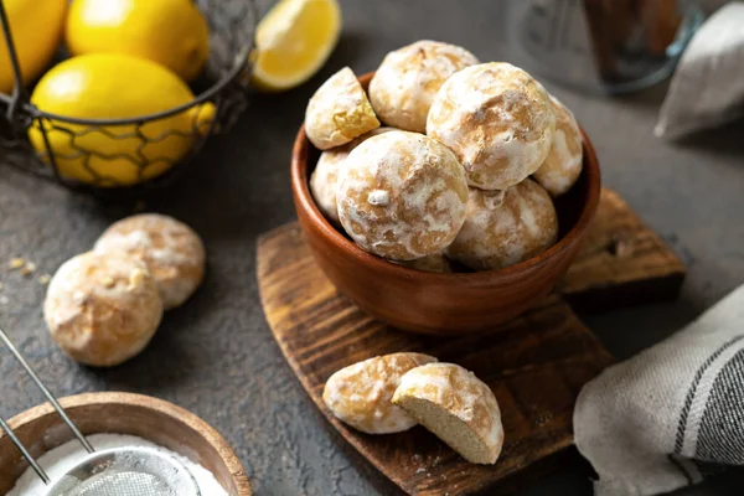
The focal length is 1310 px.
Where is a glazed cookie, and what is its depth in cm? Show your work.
Location: (402, 196)
Opposite edges: (339, 175), (464, 217)
Size in pixels = √((464 − 339)² + (217 − 175)²) = 132 px
Real size ≈ 5.2 cm
Depth = focal length × real size ÷ size in pixels = 1310 × 5.2 ÷ 132 = 51.6 cm
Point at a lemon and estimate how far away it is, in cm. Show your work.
Location: (115, 101)
Opposite edges: (31, 101), (207, 125)
Size in pixels = √((207 − 31)² + (125 − 101)²) = 178 px
Real size ≈ 8.6 cm
Depth = focal length × real size ÷ size in pixels = 1310 × 8.6 ÷ 178 = 63.3 cm
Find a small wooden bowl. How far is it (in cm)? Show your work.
Location: (440, 289)
Opposite edges: (314, 254), (567, 267)
Size in pixels = √((567 − 314)² + (267 − 254)²) = 253 px
Real size ≈ 10.7 cm
Depth = focal length × real size ÷ size in pixels = 1310 × 10.7 ÷ 253 = 55.4 cm
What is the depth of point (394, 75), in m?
0.561
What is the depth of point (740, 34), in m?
0.717
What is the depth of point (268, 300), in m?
0.621
